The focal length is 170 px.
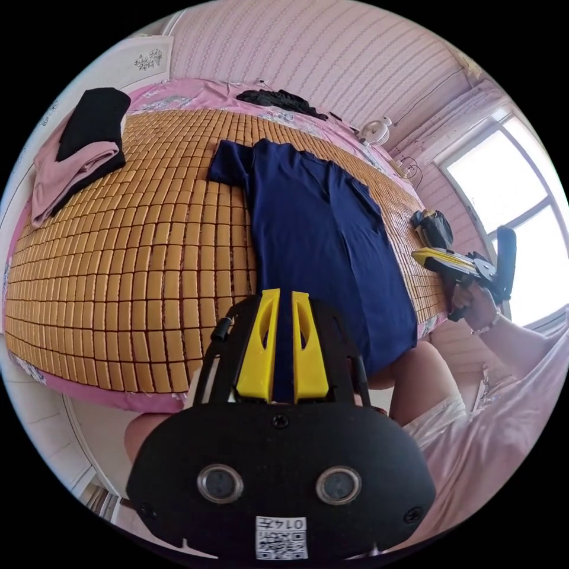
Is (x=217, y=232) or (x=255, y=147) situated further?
(x=255, y=147)

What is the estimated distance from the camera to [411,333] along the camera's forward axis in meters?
0.447

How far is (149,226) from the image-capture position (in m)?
0.226

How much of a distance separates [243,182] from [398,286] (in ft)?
1.783

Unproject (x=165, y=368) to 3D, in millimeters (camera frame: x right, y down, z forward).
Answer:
(-176, 113, 187)

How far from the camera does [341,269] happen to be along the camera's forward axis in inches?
14.74

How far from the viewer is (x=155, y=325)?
19.8 centimetres

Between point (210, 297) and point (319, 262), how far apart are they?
229 millimetres

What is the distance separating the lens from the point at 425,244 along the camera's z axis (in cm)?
73.1

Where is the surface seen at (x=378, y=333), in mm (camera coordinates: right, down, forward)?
(231, 110, 375)

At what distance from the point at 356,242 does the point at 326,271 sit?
0.171 m

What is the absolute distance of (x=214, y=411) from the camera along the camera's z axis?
0.154ft

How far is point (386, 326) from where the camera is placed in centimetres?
39.7

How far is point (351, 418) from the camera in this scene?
46 millimetres

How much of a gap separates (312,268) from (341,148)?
2.940 ft

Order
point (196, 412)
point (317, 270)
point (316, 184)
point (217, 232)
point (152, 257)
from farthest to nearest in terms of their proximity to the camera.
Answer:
point (316, 184)
point (317, 270)
point (217, 232)
point (152, 257)
point (196, 412)

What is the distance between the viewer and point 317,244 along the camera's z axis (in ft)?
1.210

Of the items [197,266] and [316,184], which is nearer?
[197,266]

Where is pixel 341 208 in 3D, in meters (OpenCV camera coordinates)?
(0.169, -0.252, 0.466)

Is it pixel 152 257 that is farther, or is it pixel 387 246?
pixel 387 246

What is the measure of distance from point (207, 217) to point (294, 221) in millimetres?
190

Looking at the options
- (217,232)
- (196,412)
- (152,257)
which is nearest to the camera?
(196,412)

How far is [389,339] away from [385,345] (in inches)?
0.94
